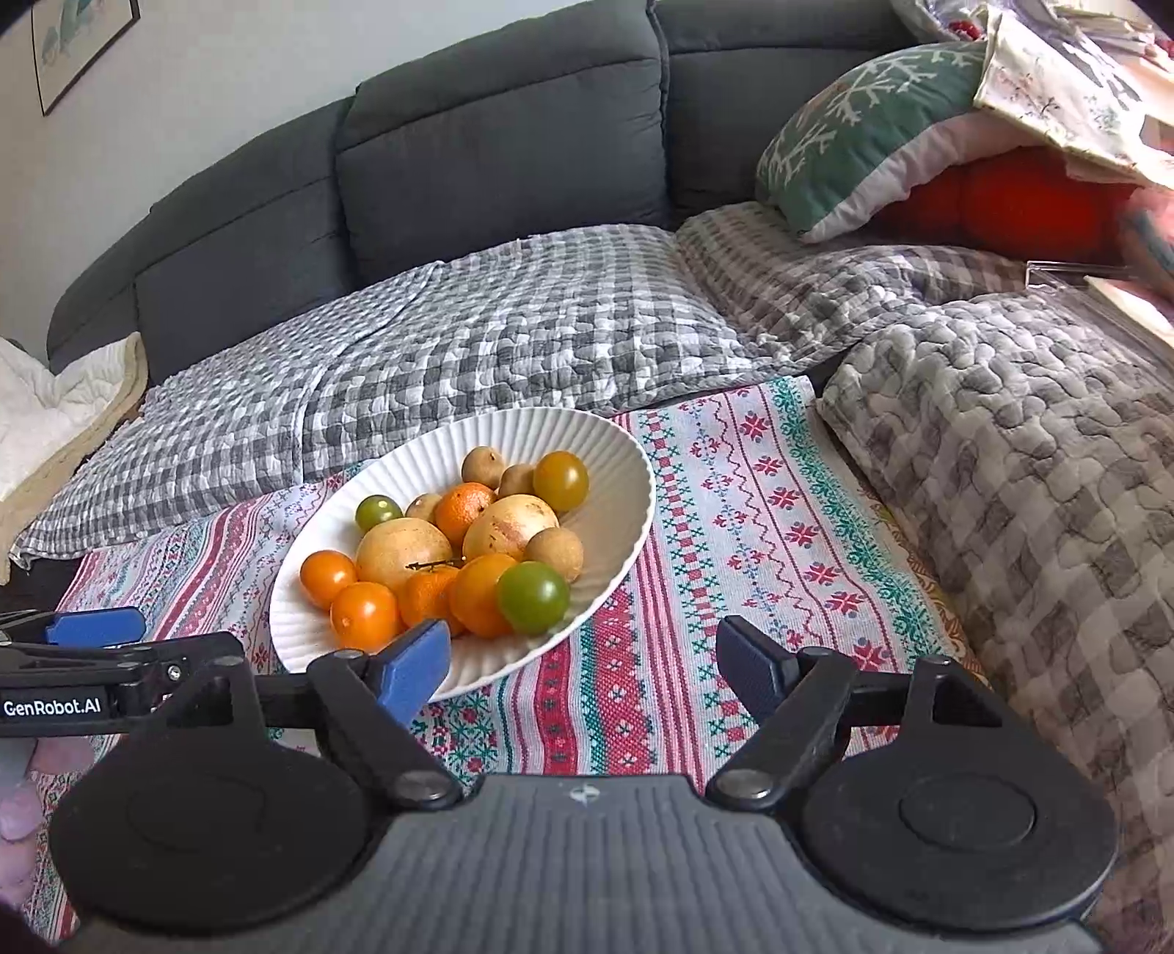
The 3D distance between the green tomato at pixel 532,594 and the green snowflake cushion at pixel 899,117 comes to 17 inches.
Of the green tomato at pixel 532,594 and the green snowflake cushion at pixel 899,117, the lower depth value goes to the green tomato.
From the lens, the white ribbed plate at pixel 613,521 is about 10 inches away.
